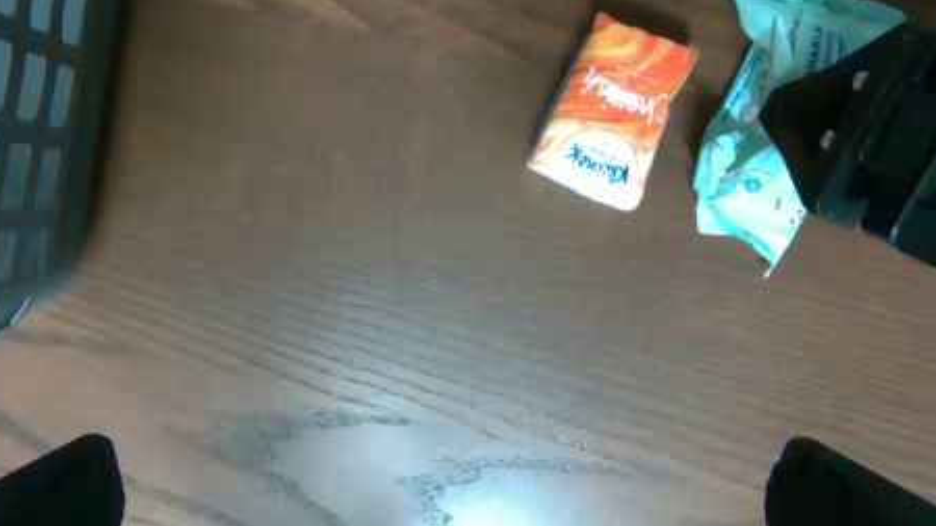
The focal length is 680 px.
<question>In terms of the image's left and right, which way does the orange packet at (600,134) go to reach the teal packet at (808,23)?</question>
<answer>right</answer>
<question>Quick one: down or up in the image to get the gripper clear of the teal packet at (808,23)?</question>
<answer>down</answer>
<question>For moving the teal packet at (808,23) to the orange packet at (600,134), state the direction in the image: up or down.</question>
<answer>down</answer>
